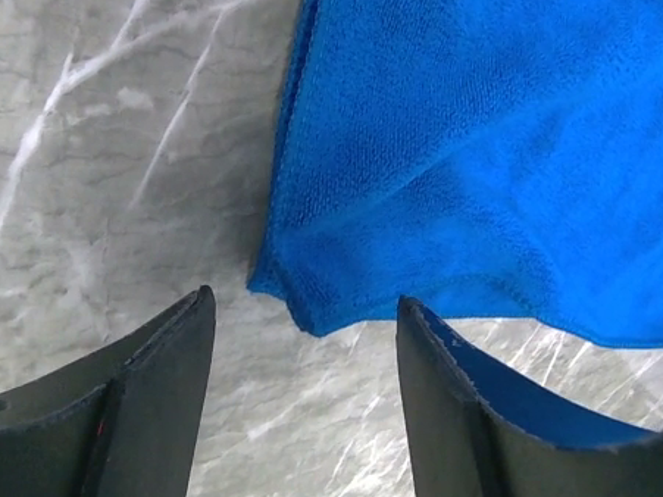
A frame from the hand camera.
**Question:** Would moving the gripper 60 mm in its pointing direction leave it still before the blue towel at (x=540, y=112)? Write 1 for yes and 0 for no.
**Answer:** 1

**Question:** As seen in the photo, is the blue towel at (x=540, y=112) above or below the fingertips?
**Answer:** Above.

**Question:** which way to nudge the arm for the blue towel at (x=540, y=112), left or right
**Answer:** Right.

